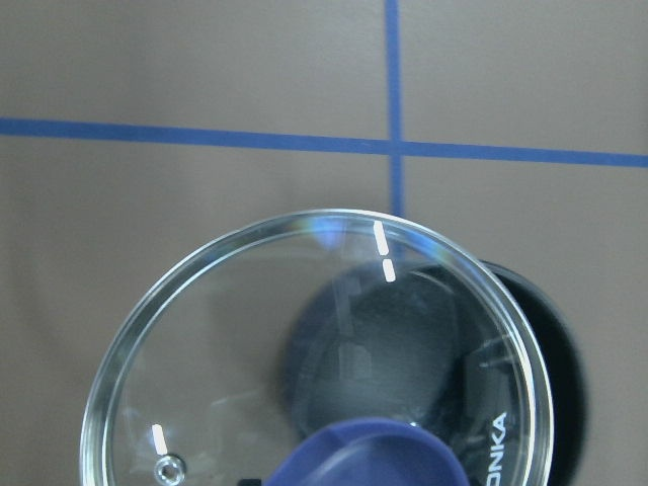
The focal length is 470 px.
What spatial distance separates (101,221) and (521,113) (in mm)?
299

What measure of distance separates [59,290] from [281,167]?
0.15 meters

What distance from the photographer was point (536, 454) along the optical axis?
21.9cm

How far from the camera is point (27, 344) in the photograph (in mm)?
276

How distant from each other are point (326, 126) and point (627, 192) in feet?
0.82

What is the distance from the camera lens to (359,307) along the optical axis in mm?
257

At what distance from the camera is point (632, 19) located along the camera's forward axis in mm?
368

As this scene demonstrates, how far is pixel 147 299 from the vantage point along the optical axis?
20.0 centimetres

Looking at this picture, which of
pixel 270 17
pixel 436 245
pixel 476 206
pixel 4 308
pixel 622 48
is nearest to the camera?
pixel 436 245

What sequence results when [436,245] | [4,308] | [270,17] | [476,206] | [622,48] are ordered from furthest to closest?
[622,48] → [476,206] → [270,17] → [4,308] → [436,245]

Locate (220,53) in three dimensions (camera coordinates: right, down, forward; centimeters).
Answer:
(-6.5, -12.1, 29.6)

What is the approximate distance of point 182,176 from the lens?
294 millimetres

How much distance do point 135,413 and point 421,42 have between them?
0.29 metres

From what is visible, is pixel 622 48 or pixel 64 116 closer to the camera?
pixel 64 116

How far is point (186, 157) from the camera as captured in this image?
29.4cm

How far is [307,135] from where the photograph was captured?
311 mm

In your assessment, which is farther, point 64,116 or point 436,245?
point 64,116

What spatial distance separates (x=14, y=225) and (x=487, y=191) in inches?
12.16

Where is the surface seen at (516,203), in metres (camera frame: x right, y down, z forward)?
(0.143, -0.031, 0.349)

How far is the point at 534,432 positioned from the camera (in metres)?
0.22

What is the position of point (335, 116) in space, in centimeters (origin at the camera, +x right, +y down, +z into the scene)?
(0.8, -8.6, 31.5)

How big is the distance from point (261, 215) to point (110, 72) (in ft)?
0.41

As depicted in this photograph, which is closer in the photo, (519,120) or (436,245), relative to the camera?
(436,245)
